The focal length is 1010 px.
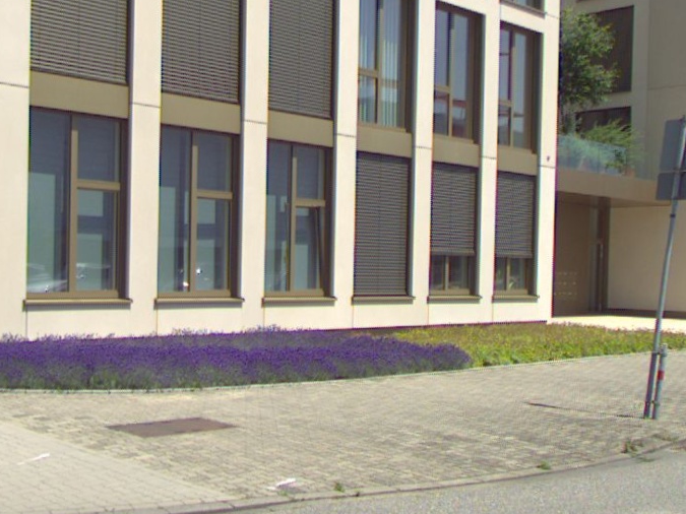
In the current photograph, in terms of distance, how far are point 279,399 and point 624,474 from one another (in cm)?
427

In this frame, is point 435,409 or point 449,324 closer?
point 435,409

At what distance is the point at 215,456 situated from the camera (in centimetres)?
861

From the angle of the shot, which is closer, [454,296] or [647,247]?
[454,296]

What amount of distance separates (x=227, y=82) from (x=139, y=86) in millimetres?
2271

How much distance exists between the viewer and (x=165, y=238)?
18.1 metres

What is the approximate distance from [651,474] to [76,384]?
6.23 metres

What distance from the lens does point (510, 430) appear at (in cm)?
1139

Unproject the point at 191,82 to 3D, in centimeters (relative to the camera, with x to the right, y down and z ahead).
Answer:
(-271, -302, 1803)

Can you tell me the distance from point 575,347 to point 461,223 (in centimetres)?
548

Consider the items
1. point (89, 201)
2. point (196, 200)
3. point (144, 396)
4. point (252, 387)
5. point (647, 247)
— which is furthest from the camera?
point (647, 247)

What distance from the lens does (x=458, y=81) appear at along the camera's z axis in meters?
29.8

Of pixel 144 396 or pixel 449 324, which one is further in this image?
pixel 449 324

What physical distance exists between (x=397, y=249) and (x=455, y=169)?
280 cm

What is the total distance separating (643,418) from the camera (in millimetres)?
12451

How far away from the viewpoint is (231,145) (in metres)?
19.1

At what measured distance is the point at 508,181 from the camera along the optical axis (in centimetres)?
2623

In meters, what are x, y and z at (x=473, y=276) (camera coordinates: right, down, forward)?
(3.01, 0.47, 25.26)

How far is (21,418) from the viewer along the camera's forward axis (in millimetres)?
9751

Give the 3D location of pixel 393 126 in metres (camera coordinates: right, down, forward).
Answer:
(1.03, -2.71, 22.62)

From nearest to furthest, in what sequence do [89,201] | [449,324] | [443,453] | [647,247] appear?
[443,453]
[89,201]
[449,324]
[647,247]

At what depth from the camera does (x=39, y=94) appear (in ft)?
50.7

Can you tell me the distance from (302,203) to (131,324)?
206 inches
